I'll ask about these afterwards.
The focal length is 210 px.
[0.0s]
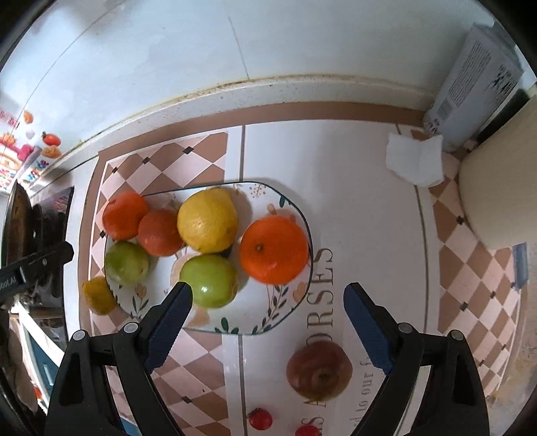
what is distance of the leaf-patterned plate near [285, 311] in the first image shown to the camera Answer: Somewhere near 7.3 inches.
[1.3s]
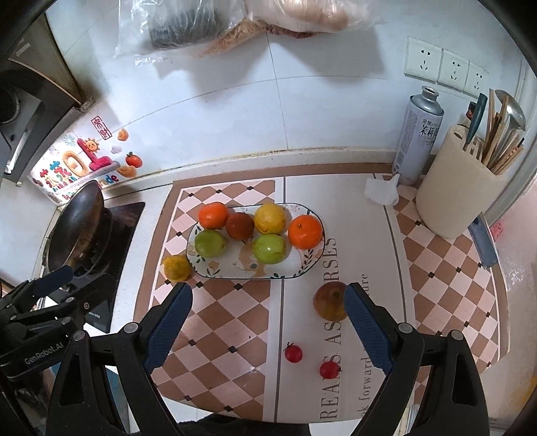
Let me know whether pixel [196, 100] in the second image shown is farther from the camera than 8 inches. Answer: Yes
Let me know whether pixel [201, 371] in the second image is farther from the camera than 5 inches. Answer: Yes
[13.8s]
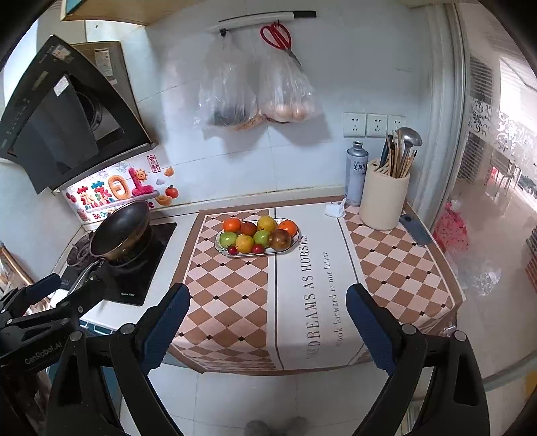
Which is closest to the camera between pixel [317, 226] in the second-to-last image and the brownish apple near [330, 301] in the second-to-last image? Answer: The brownish apple near [330, 301] in the second-to-last image sits closer.
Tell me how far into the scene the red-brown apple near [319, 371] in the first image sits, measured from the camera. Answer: The camera is 5.8 inches from the red-brown apple near [319, 371] in the first image.
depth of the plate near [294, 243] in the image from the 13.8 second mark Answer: The plate near [294, 243] in the image from the 13.8 second mark sits about 24.9 inches away.
